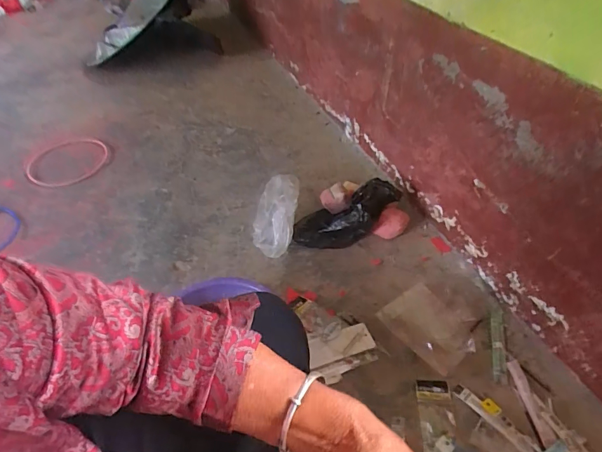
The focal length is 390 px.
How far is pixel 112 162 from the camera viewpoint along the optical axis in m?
1.281

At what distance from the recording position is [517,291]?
0.881m

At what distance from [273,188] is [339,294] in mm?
345

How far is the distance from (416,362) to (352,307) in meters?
0.183

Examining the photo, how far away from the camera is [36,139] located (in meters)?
1.392

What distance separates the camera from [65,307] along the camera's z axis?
249mm

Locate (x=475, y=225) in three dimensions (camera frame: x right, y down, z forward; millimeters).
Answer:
(424, -1, 953)

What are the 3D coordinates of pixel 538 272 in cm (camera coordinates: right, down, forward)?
(49.6, 9.6, 81.6)

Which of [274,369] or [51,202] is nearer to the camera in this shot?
[274,369]

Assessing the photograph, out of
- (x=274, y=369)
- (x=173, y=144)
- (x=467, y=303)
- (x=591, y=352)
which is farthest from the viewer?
(x=173, y=144)

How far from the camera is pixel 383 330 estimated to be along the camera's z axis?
0.873 metres

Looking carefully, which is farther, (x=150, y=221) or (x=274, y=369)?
(x=150, y=221)

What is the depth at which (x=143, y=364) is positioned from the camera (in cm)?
30.9

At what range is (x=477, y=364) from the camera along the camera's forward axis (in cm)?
82.2

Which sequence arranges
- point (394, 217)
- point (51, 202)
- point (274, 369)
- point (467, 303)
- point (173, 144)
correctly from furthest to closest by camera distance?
point (173, 144), point (51, 202), point (394, 217), point (467, 303), point (274, 369)

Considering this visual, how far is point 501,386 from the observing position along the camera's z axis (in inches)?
31.36

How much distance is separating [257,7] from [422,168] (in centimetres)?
87.1

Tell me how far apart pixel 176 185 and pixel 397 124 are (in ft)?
2.303

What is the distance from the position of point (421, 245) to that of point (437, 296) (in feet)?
0.538

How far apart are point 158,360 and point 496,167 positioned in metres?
0.799

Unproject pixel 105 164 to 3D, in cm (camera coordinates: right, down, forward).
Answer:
(-64.6, -20.4, 129.2)

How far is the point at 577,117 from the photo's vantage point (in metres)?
0.669

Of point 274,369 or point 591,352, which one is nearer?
point 274,369
